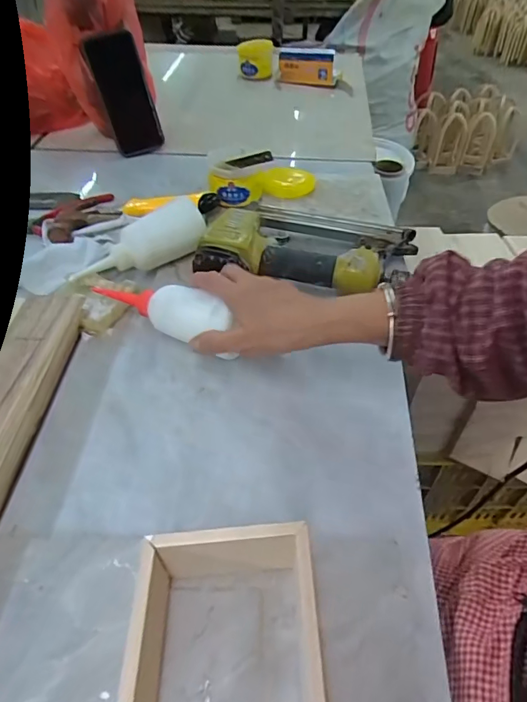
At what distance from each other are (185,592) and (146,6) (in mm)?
2308

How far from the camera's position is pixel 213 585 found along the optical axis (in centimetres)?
30.8

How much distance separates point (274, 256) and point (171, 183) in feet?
0.996

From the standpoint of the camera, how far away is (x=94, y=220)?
0.591 metres

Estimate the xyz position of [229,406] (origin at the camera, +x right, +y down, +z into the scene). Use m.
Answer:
(-0.032, 0.051, 0.418)

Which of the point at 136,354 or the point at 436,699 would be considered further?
the point at 136,354

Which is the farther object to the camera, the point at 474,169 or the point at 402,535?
the point at 474,169

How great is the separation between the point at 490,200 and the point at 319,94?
126.5 cm

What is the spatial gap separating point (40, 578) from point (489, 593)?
311 mm

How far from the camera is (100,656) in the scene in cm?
28.2

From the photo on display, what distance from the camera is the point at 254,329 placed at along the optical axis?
14.95 inches

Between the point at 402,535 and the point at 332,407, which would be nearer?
the point at 402,535

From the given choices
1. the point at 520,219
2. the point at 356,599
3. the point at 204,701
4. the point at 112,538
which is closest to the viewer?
the point at 204,701

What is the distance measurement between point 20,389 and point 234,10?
2.001 metres

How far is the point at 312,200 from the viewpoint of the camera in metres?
0.647

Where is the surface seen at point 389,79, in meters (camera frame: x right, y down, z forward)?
(0.468, -1.011, 1.691)

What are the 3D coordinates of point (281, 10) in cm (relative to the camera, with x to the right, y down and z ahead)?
(6.8, -129.0, 171.7)

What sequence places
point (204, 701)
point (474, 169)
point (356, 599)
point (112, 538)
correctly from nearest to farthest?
point (204, 701) < point (356, 599) < point (112, 538) < point (474, 169)

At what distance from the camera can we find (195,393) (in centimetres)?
43.2

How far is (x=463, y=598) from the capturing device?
0.320m

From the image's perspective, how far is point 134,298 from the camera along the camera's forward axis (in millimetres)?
481

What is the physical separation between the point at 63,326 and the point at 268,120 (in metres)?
0.892

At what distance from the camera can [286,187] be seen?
25.66 inches
